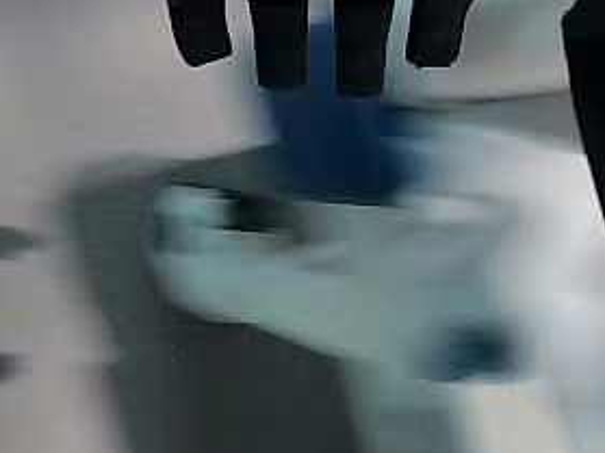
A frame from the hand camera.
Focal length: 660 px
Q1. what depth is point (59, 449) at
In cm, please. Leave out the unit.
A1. 68.4

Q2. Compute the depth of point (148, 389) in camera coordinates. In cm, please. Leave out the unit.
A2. 69.8

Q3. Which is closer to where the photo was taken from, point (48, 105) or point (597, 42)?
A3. point (597, 42)

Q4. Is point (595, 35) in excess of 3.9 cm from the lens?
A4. Yes

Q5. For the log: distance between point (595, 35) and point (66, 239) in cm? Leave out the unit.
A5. 66.8

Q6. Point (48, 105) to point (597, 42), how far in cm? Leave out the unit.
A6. 66.7

